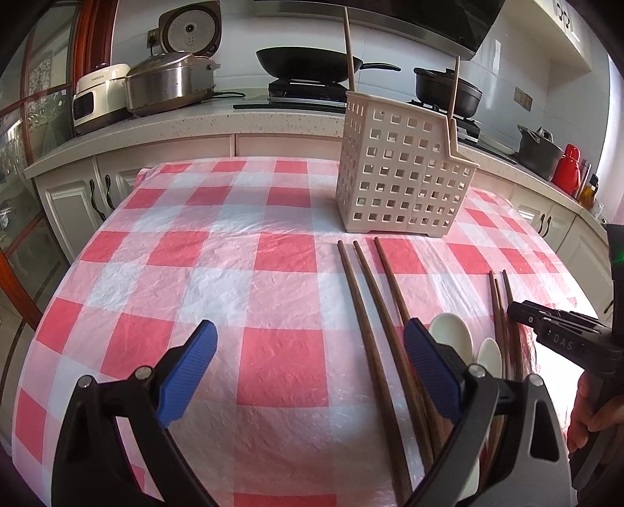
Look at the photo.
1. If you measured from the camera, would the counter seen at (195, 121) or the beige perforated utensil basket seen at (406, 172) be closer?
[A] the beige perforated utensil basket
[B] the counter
[A]
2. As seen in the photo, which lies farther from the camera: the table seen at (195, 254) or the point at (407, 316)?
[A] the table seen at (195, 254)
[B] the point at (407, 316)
[A]
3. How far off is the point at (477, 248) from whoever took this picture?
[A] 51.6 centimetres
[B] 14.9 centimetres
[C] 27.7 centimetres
[C]
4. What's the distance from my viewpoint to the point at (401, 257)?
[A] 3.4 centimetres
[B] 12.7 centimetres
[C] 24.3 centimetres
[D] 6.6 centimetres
[C]
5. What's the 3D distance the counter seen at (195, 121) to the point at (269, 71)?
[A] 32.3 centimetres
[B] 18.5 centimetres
[A]
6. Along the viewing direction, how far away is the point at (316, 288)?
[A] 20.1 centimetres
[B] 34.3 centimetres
[A]
